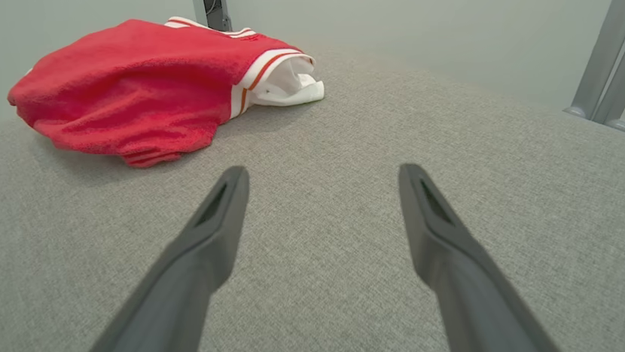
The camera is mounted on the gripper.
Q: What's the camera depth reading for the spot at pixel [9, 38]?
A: about 67.7 centimeters
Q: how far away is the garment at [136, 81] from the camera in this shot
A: about 28.6 centimeters
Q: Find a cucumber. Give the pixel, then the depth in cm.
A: cucumber not visible
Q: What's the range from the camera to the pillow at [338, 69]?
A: not in the image
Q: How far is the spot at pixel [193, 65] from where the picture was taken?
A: about 28.9 centimeters
